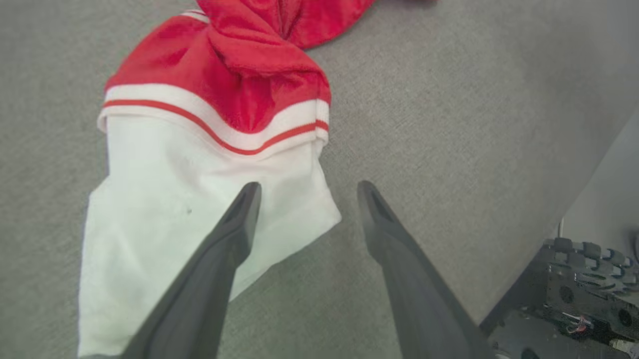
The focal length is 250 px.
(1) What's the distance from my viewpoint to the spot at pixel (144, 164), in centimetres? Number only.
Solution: 11.6
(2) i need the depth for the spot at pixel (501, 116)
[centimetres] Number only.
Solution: 18.6
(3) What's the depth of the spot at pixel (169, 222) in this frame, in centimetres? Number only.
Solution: 11.7
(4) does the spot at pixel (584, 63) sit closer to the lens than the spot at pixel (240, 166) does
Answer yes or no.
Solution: no
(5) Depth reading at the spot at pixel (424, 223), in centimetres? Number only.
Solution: 15.3
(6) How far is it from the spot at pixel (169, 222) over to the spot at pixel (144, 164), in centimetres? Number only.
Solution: 3.1
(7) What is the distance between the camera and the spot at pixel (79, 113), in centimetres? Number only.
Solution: 14.6
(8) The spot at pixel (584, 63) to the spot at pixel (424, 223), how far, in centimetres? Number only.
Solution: 25.5
